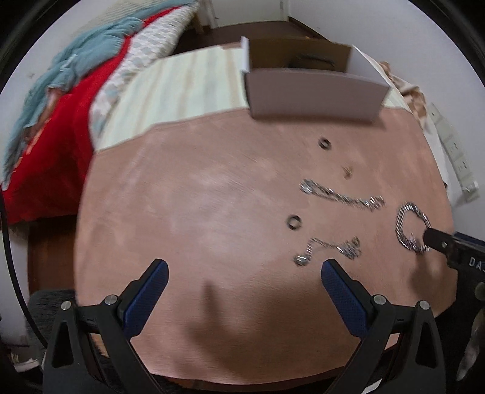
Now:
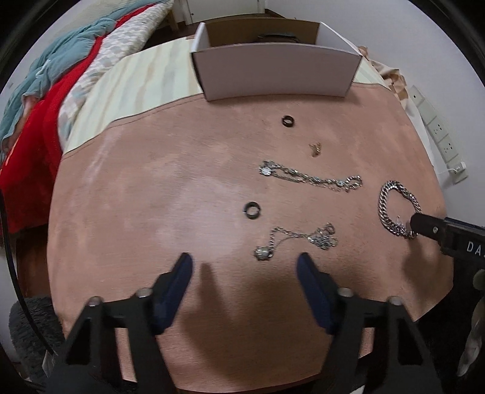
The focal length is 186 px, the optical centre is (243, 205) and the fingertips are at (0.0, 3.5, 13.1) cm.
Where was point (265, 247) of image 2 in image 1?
[304, 255]
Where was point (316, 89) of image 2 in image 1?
[348, 114]
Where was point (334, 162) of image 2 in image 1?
[361, 183]
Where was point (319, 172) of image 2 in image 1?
[350, 192]
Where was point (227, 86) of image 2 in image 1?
[272, 106]
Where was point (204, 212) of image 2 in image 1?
[250, 220]
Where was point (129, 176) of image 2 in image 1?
[174, 181]
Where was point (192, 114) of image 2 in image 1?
[237, 128]
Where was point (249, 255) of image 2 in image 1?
[290, 260]
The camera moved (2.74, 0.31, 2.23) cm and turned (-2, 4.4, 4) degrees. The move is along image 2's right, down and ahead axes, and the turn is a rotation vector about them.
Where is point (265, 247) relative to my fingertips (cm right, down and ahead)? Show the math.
In image 1: (304, 255)
Lens distortion: too large to triangulate
Depth by eye ≈ 14.2 cm
Right of the camera = (x - centre x) · depth / focal length = (265 - 243) · 14.2 / 186 = 1.7 cm
Down from the camera = (y - centre y) · depth / focal length = (247 - 205) · 14.2 / 186 = 3.2 cm
Offset = (right, down, depth) - fingertips = (1.7, 3.2, 14.2) - (0.0, 3.5, 13.1) = (1.7, -0.3, 1.1) cm
Would closing now pinch that exact spot? maybe
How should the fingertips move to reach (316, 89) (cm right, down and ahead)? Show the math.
In image 1: (348, 114)
Lens distortion: too large to triangulate
Depth by eye ≈ 18.0 cm
Right of the camera ≈ 8.7 cm
Down from the camera ≈ -14.1 cm
Offset = (right, down, depth) - fingertips = (8.7, -14.1, 18.0) - (0.0, 3.5, 13.1) = (8.7, -17.6, 4.9) cm
Would closing now pinch that exact spot? no
